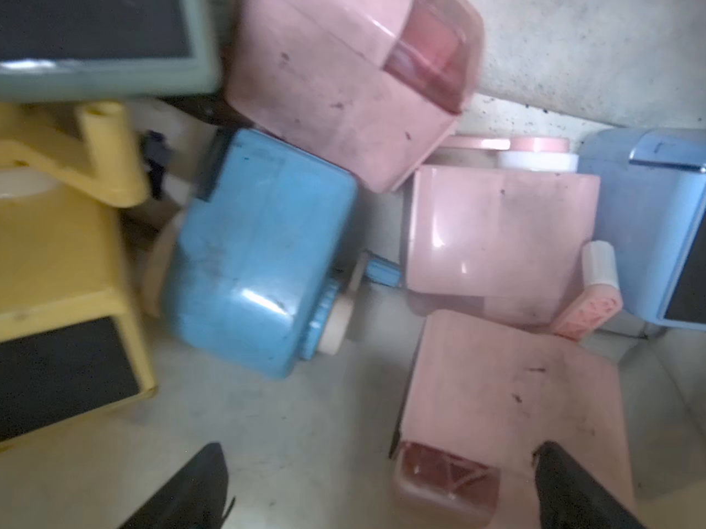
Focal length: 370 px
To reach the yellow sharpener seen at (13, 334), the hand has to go left.
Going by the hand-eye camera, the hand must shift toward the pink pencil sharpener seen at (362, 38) up.
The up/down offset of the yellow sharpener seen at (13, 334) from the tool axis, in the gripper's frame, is 32 mm up.
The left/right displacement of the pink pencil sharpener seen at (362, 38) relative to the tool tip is 6 mm to the left.
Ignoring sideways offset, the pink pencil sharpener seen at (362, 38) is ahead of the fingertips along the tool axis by 61 mm.
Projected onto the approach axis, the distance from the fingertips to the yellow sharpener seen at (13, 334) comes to 9 mm.
